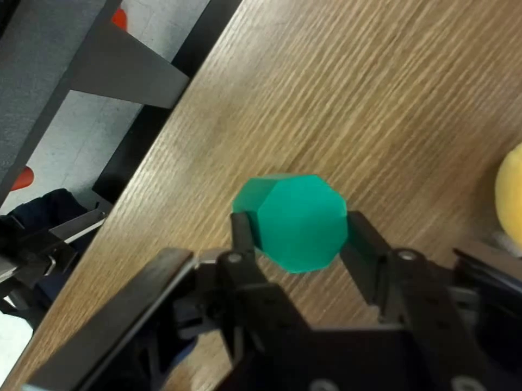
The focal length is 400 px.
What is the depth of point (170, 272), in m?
0.115
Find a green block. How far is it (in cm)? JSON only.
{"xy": [293, 207], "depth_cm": 16.1}
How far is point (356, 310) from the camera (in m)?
0.230
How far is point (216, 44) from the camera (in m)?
0.214
